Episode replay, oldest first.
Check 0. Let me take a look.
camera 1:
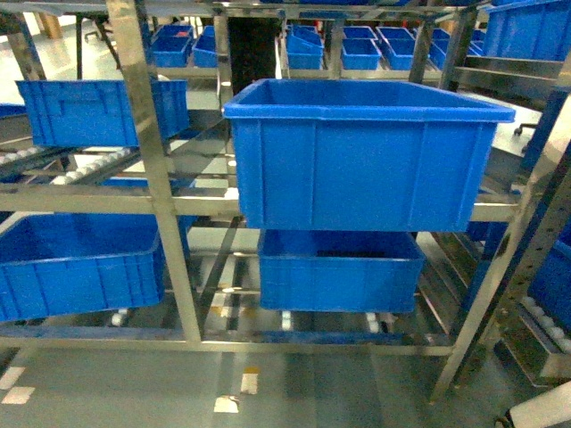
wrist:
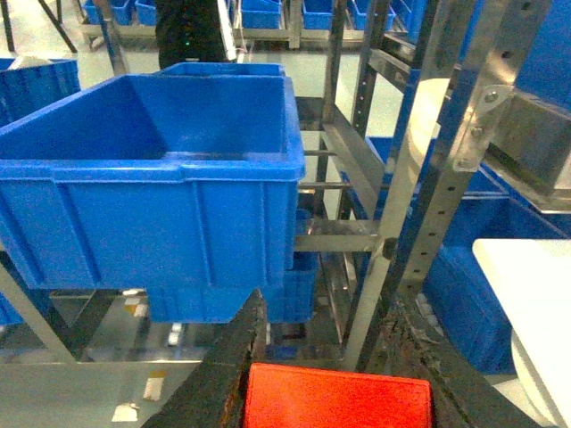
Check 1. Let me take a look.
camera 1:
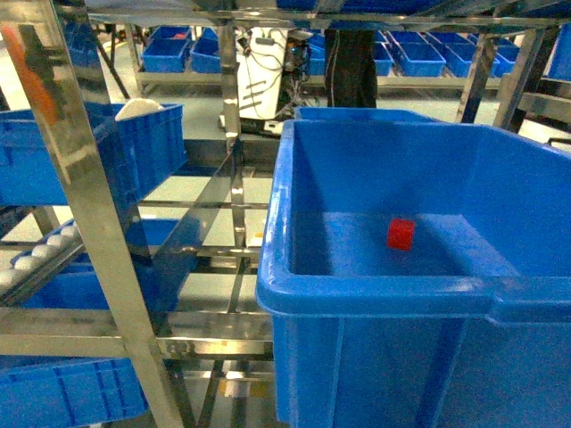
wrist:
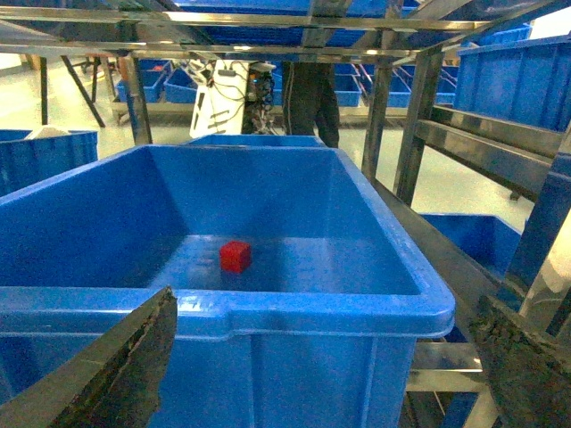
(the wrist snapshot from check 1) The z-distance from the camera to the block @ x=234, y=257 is 21 inches.
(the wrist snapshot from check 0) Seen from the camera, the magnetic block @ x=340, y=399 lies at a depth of 3 inches.
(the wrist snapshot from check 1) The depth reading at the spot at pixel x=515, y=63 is 30 inches.
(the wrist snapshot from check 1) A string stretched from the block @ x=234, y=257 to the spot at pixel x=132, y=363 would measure 18 inches.
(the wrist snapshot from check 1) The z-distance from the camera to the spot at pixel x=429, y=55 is 33 inches.
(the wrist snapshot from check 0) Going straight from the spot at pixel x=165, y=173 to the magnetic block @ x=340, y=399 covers 12 inches.
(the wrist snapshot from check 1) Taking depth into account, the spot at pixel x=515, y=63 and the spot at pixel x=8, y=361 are 38 inches apart.
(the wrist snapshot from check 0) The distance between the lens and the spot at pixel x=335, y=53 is 41 inches.
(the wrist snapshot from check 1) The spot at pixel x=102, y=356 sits 3 inches from the camera.
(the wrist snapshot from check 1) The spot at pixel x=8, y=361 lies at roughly 8 inches from the camera.
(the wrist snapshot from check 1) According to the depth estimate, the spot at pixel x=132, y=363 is 3 inches from the camera.
